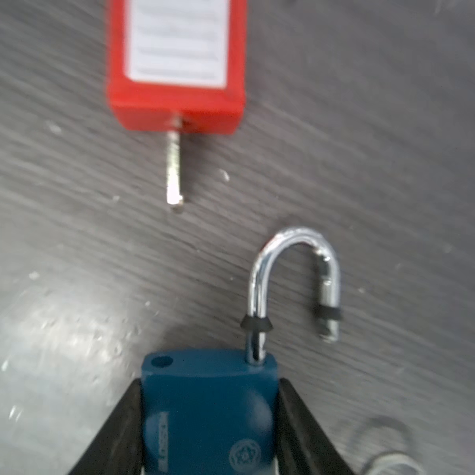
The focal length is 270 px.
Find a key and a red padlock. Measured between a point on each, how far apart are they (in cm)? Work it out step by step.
Key: pixel (174, 169), depth ≈ 7.7 cm
Red padlock: pixel (176, 54), depth ≈ 7.3 cm
Gap in the image plane ≈ 2.8 cm
Depth gap = 7.7 − 7.3 = 0.4 cm
Straight-line distance = √(gap in the image plane² + depth gap²) = √(2.8² + 0.4²) = 2.8 cm
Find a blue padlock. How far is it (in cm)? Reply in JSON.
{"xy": [204, 428], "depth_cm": 8.1}
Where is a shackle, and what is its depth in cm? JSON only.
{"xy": [293, 246], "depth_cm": 10.2}
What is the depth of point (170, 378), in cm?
8.2
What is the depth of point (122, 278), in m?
0.099
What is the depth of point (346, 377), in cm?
10.9
